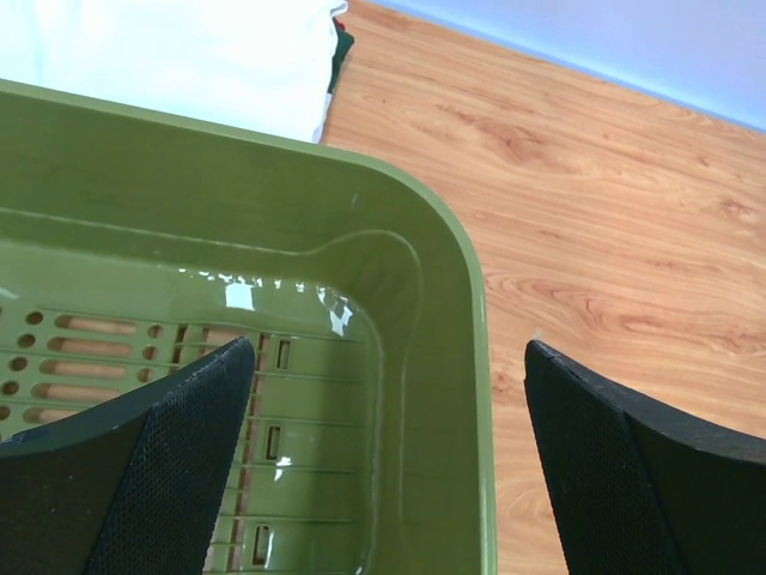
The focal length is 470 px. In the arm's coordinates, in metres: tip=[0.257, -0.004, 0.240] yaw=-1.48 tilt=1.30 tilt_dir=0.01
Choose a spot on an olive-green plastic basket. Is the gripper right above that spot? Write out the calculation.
Olive-green plastic basket: at (163, 236)
Going straight down, the gripper lands at: (314, 437)
Error right in the picture ≈ -0.117 m
Error up in the picture ≈ 0.124 m
Picture right, in the arm's axes = (cos(yaw), sin(yaw)) = (cos(-1.48), sin(-1.48)) = (0.091, -0.996)
Picture up, in the arm's axes = (-sin(yaw), cos(yaw)) = (0.996, 0.091)
Move = error right · picture right + error up · picture up = -0.117 · (0.091, -0.996) + 0.124 · (0.996, 0.091) = (0.113, 0.128) m
Target = tip + move = (0.257, -0.004) + (0.113, 0.128) = (0.370, 0.124) m
Length of the move = √(0.113² + 0.128²) = 0.171 m
Lined up (within 0.02 m)? 0.171 ≥ 0.02, so no
